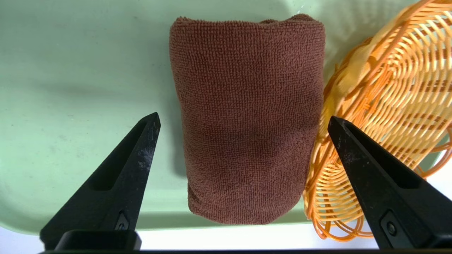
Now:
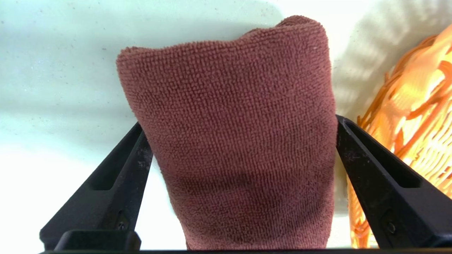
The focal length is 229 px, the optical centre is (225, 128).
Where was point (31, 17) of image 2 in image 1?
out of view
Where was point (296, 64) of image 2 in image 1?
[305, 49]
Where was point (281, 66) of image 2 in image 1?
[297, 49]
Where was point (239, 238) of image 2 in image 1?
[243, 180]
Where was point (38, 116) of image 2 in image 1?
[66, 70]
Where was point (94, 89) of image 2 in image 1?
[122, 52]
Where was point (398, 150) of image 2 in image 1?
hidden
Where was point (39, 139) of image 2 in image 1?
[63, 92]
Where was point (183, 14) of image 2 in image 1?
out of view
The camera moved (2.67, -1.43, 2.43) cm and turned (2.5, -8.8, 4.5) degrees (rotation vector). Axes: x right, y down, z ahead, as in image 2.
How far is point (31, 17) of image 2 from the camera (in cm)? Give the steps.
In image 1: out of view, so can't triangulate
Estimated depth ~ 10.5 cm
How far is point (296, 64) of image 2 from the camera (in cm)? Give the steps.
In image 1: (305, 49)
Lens distortion: small
Corrected for the turn = (305, 49) rotated by (-2.5, 8.8, -4.5) degrees = (339, 47)
Disparity in x = 339 - 296 = 43 px
Pixels from centre = 339 - 225 = 114 px
Depth = (focal length * move right - pixels from centre * move ahead) / disparity = (229 * 2.67 - 114 * 2.43) / 43 = (611.43 - 277.02) / 43 = 334.41 / 43 = 7.8 cm
